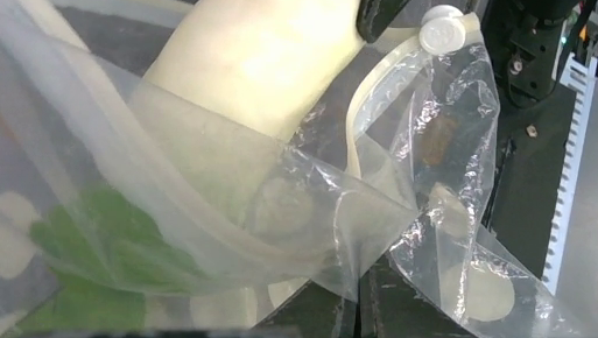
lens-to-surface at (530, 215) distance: 35.7 cm
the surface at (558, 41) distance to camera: 41.4 cm
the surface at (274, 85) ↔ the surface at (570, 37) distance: 35.4 cm
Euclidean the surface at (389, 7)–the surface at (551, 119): 28.8 cm
